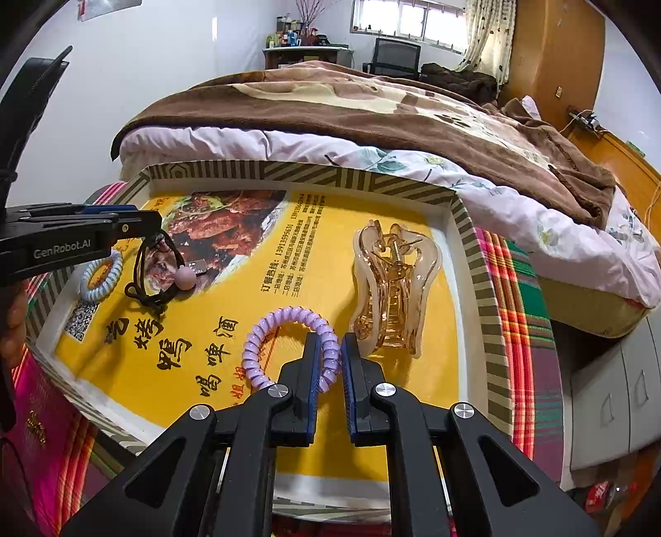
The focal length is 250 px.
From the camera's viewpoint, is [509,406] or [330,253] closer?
[509,406]

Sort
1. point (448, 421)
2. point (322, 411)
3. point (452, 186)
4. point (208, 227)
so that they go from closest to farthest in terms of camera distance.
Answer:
point (448, 421) < point (322, 411) < point (208, 227) < point (452, 186)

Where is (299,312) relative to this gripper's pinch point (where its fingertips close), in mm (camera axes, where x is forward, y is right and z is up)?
(12, -17, 17)

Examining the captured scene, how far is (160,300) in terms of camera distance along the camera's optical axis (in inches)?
5.56

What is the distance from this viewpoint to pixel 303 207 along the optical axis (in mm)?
215

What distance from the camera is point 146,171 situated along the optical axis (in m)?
0.21

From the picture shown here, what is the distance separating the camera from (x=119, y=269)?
15.6 cm

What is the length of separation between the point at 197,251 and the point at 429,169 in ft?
1.27

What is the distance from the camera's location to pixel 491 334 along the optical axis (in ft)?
0.39

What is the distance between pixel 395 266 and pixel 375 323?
3.1 cm

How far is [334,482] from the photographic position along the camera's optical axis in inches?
3.64

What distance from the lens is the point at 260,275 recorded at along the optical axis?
0.17 m

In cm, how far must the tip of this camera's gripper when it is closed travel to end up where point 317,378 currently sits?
4.7

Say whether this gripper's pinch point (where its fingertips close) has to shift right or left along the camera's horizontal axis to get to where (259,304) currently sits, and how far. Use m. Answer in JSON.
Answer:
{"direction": "left", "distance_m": 0.044}

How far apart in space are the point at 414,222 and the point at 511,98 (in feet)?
7.78

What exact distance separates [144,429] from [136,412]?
0.038ft

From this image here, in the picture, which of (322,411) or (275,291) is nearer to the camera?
(322,411)

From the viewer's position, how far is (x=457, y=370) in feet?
0.43

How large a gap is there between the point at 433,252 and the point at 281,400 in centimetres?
10.1

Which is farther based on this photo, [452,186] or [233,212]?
[452,186]

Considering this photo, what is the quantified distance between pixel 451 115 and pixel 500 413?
3.474ft

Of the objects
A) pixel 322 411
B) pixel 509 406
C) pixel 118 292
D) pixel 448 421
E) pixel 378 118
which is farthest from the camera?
pixel 378 118

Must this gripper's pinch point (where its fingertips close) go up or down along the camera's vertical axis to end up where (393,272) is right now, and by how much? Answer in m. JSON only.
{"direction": "up", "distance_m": 0.039}

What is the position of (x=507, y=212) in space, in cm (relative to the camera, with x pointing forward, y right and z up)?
(36.6, 32.2, 11.7)

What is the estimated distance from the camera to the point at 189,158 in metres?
0.48

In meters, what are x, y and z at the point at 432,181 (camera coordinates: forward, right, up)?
(0.384, 0.176, 0.163)

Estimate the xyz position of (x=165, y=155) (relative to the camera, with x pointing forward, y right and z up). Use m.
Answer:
(0.488, -0.411, 0.305)
